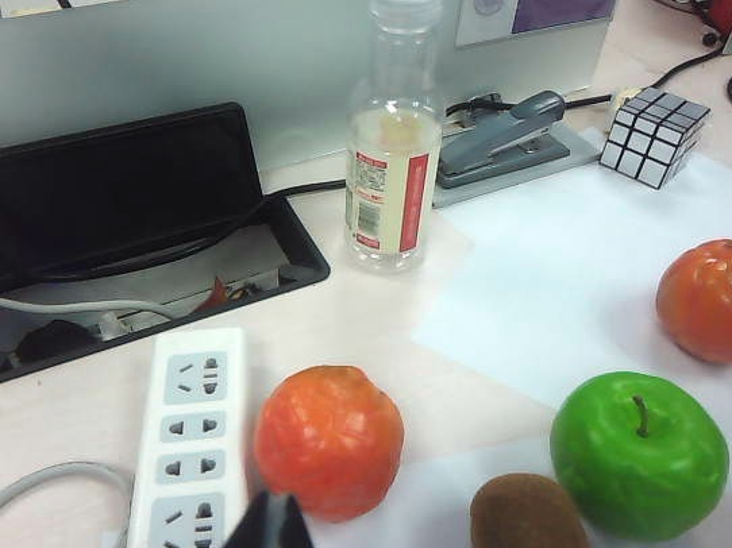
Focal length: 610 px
Euclidean distance, fingertips → the white power strip, in m? Roughly is fine. Number only.
0.23

sideways move needed to align with the kiwi, in m? Roughly is fine. Number only. Use signs: + is right.
0.09

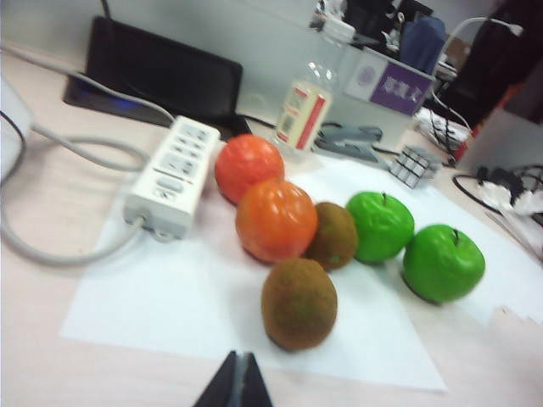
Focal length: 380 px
Euclidean distance, fingertips → the kiwi seen at (299, 304), in m? Roughly is fine. Number only.
0.18

sideways move needed to align with the white power strip seen at (165, 195), in m? Roughly is fine. Number only. Use signs: + is right.
-0.09

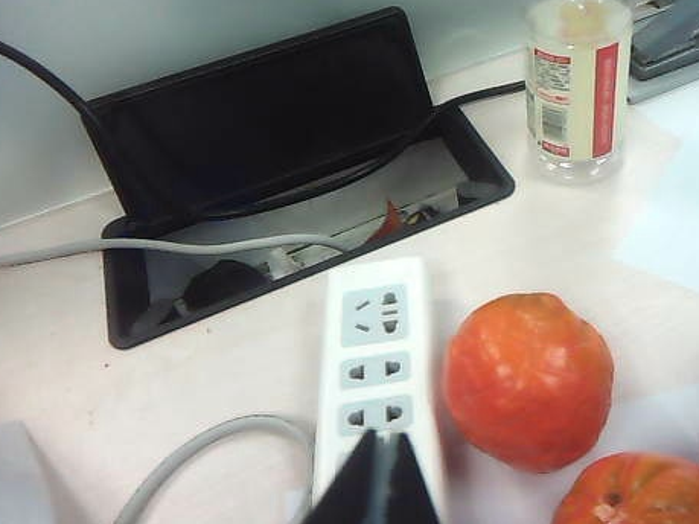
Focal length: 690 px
Euclidean distance, fingertips → the white power strip, in m? Roughly is fine. Number only.
0.24

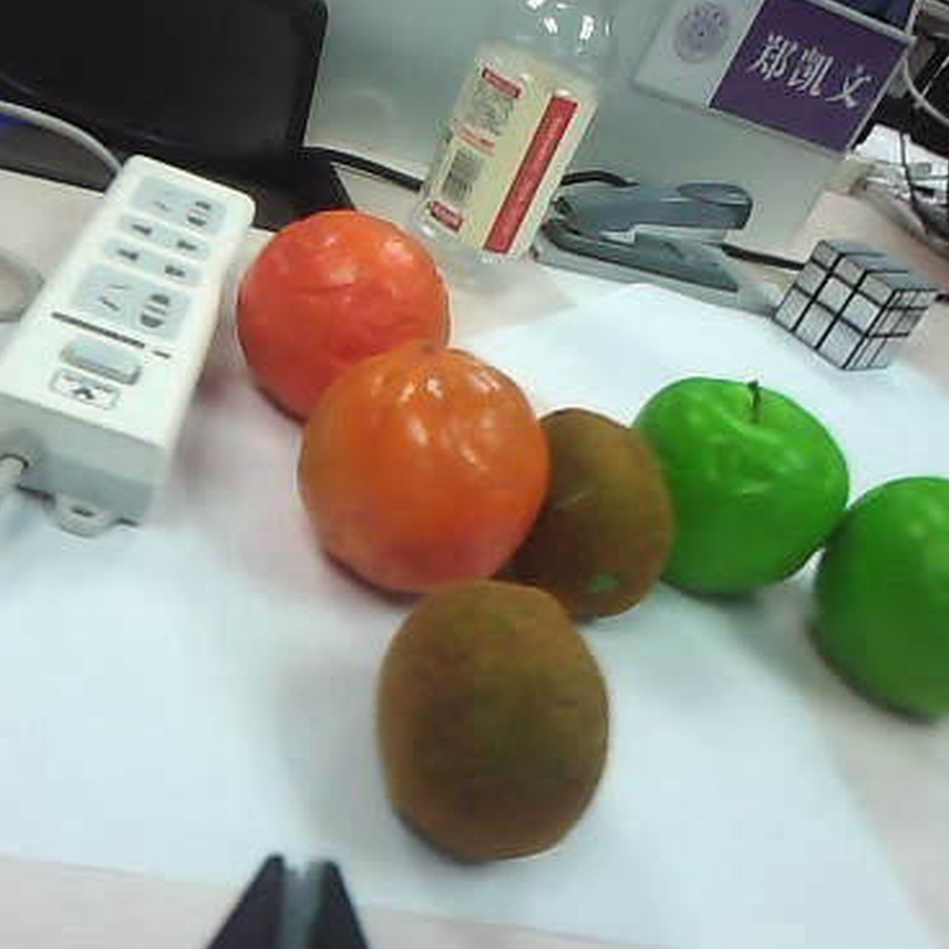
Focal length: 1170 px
Euclidean distance, fingertips → the kiwi seen at (491, 705), in m? Roughly is fine. Number only.
0.18

